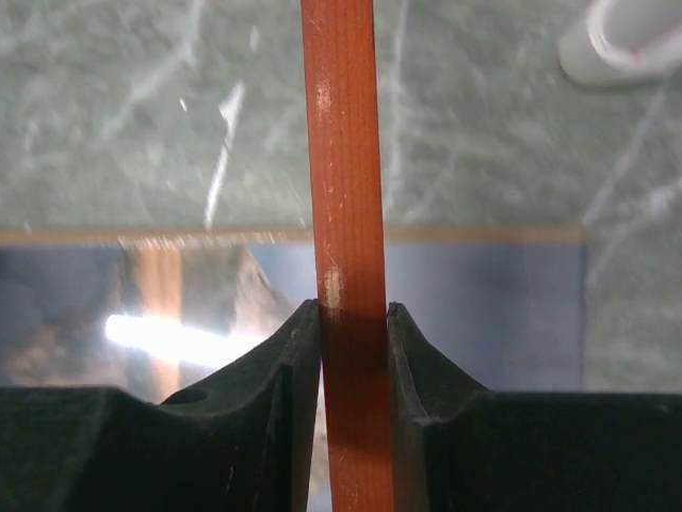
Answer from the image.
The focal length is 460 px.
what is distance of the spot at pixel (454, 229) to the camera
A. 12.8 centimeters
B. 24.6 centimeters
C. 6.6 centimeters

B

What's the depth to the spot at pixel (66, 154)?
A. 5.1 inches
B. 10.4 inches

B

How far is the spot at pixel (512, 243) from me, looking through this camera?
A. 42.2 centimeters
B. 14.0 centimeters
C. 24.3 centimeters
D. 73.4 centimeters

C

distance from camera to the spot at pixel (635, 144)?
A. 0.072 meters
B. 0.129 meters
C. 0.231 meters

C

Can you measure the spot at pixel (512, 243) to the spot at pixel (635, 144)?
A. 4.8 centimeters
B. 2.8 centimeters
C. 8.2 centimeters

C

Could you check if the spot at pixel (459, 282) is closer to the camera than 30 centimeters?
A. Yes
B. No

A

